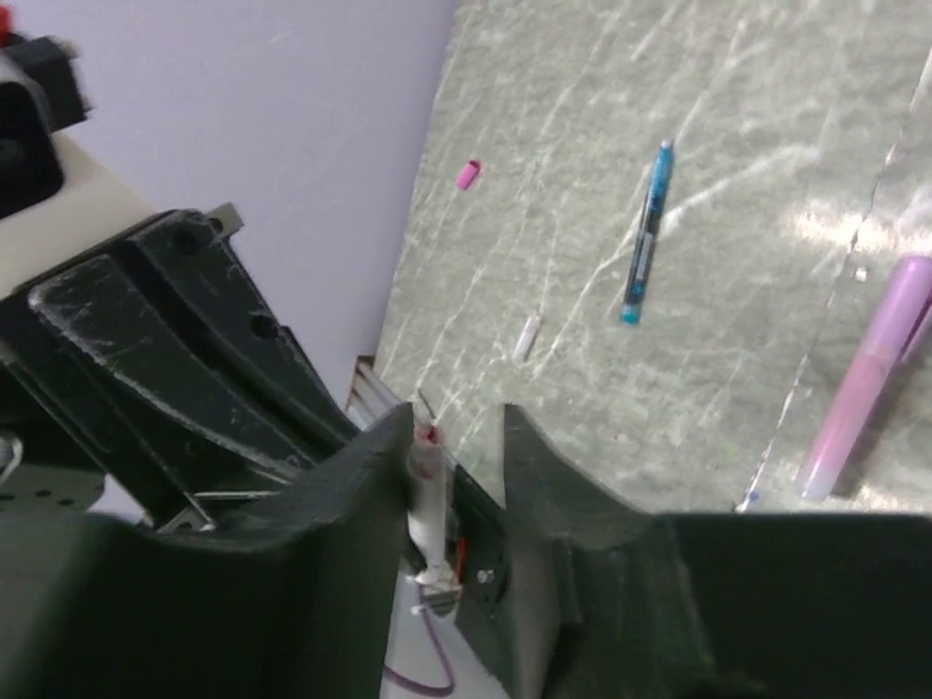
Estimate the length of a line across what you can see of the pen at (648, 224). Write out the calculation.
True size ≈ 12.1 cm
Edge pixels: (627, 324), (667, 142)
Size in pixels = √((667 − 627)² + (324 − 142)²) = 186 px
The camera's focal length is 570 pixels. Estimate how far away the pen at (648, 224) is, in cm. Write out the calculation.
Depth = focal length × true size ÷ size in pixels = 570 × 12.1 ÷ 186 = 37.1 cm
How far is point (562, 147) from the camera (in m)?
0.463
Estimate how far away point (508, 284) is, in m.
0.507
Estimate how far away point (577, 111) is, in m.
0.451
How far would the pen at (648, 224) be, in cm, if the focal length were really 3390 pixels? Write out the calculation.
Depth = focal length × true size ÷ size in pixels = 3390 × 12.1 ÷ 186 = 220.5 cm
